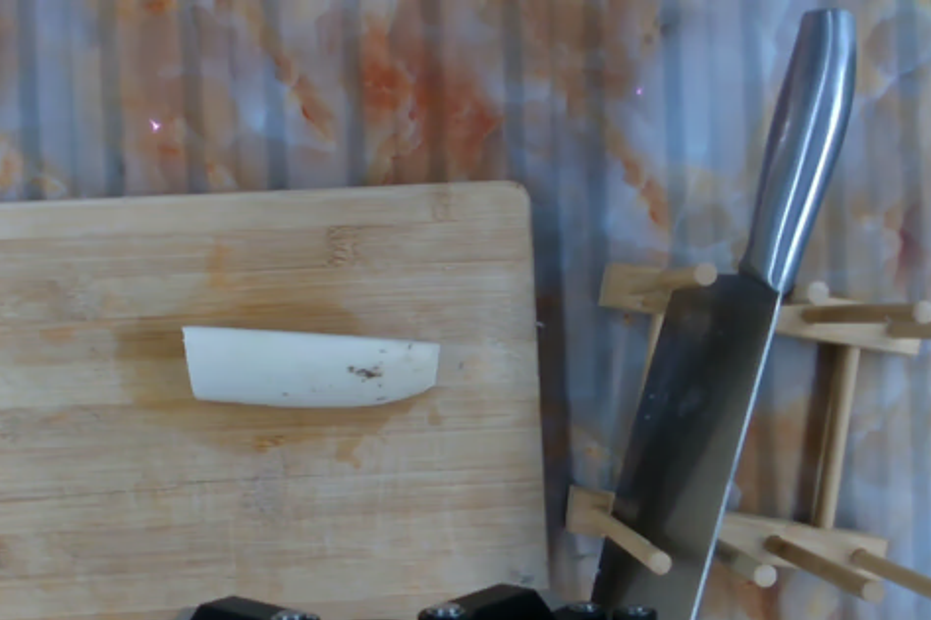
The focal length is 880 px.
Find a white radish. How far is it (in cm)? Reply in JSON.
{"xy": [279, 369], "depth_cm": 39.6}
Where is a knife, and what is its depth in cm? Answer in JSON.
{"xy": [690, 424], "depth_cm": 38.7}
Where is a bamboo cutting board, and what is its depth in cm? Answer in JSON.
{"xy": [79, 501], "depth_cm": 42.6}
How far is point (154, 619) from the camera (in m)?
0.427
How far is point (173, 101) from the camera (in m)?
0.443
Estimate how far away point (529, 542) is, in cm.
43.3
